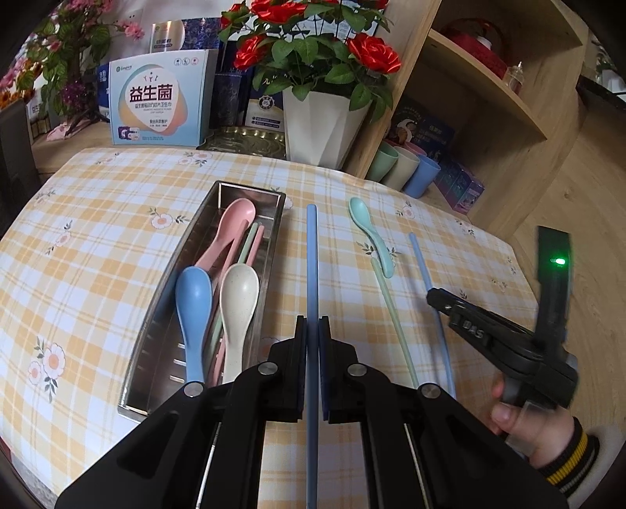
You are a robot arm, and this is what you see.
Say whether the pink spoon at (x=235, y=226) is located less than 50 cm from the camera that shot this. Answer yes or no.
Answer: Yes.
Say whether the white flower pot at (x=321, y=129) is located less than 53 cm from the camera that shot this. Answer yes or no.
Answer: Yes.
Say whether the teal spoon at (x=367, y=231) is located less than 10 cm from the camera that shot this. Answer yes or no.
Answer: No.
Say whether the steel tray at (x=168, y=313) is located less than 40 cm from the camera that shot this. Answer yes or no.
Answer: Yes.
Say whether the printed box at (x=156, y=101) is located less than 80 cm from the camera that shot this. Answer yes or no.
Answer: Yes.
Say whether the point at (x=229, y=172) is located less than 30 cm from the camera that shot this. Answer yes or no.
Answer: No.
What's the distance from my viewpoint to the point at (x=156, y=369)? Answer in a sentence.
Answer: From the viewpoint of this photo, the point at (x=156, y=369) is 16.2 cm away.
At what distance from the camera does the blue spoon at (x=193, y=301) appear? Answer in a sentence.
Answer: Along the camera's viewing axis, the blue spoon at (x=193, y=301) is 19.9 cm out.
